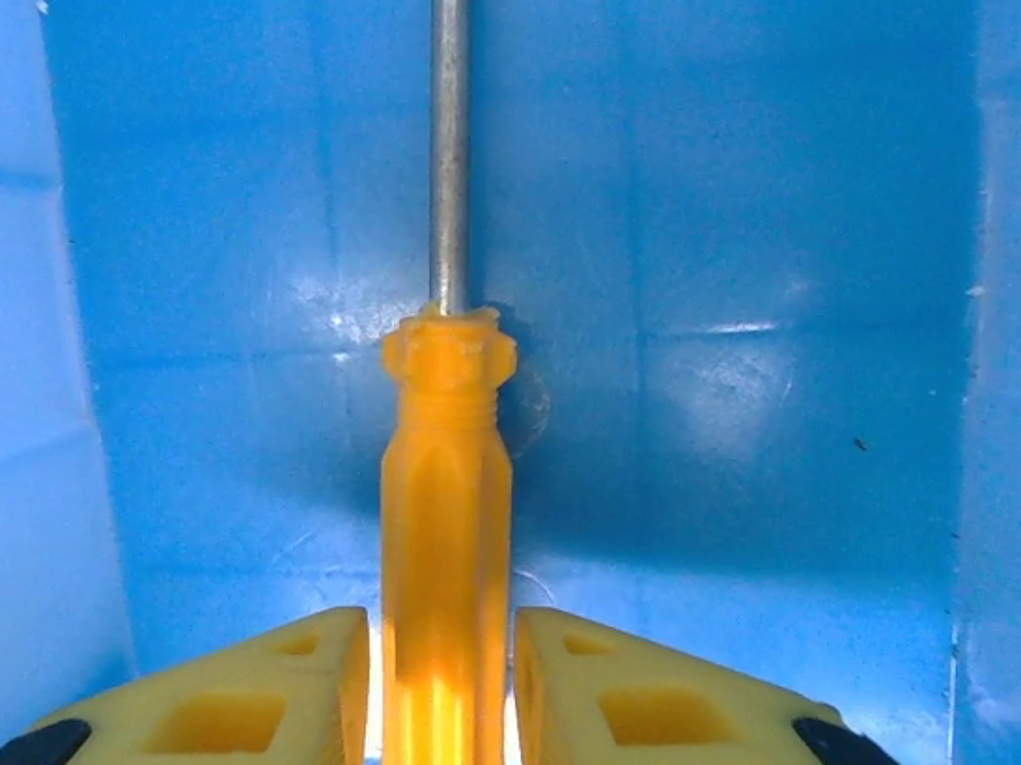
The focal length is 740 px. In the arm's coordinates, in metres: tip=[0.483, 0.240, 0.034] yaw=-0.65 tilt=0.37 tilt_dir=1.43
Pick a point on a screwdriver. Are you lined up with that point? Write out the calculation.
Screwdriver: at (445, 471)
Where the gripper would land: (441, 643)
Error right in the picture ≈ 0.001 m
Error up in the picture ≈ 0.023 m
Picture right, in the arm's axes = (cos(yaw), sin(yaw)) = (cos(-0.65), sin(-0.65)) = (0.796, -0.605)
Picture up, in the arm's axes = (-sin(yaw), cos(yaw)) = (0.605, 0.796)
Move = error right * picture right + error up * picture up = 0.001 * (0.796, -0.605) + 0.023 * (0.605, 0.796) = (0.015, 0.018) m
Target = tip + move = (0.483, 0.240) + (0.015, 0.018) = (0.498, 0.258) m
Distance to move = sqrt(0.015^2 + 0.018^2) = 0.023 m
Lined up (within 0.02 m)? 0.023 >= 0.02, so no
